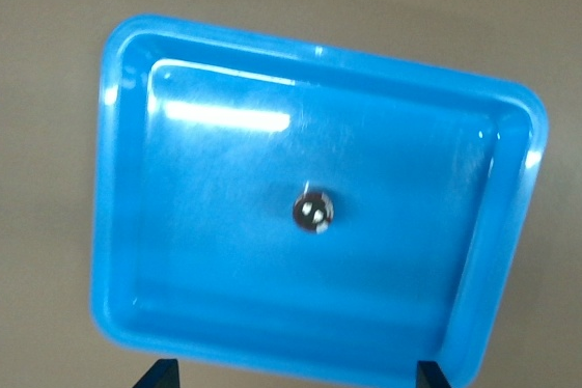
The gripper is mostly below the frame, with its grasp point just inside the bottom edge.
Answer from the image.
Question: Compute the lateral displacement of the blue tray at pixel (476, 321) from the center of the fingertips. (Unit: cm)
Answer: 14.0 cm to the right.

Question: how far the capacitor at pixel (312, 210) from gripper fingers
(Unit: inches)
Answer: 6.0 in.

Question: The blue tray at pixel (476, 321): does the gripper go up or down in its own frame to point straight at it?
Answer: Down.

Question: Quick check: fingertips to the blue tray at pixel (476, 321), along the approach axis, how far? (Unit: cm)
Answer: 17.2 cm.

